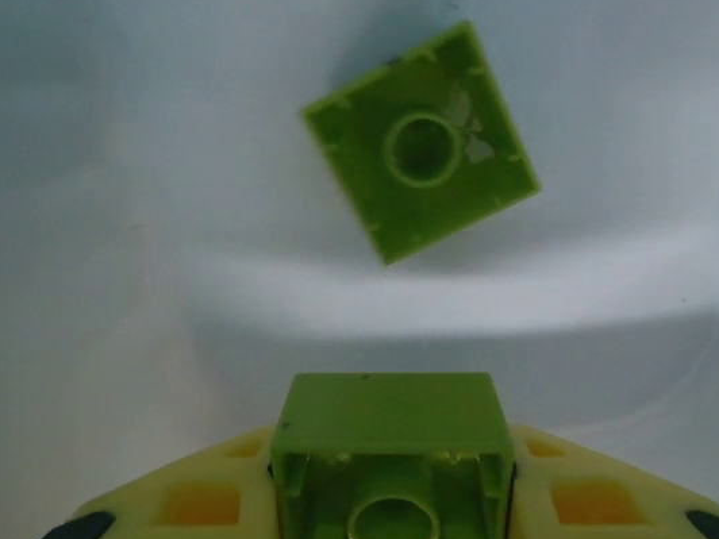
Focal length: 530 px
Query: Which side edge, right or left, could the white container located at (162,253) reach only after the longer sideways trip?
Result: Right
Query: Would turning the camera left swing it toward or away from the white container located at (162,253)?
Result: Toward
